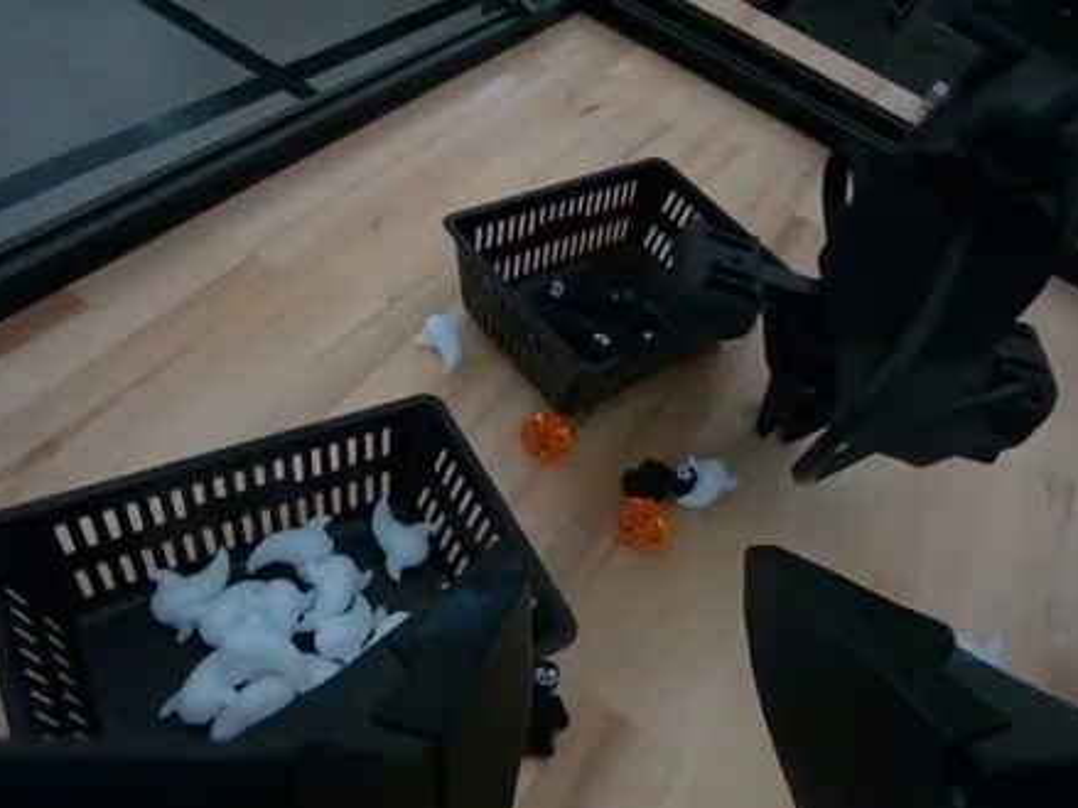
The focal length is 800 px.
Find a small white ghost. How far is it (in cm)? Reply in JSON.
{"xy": [401, 539], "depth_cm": 31.2}
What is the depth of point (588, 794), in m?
0.29
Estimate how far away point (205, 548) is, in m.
0.29
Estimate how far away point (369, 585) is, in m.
0.31
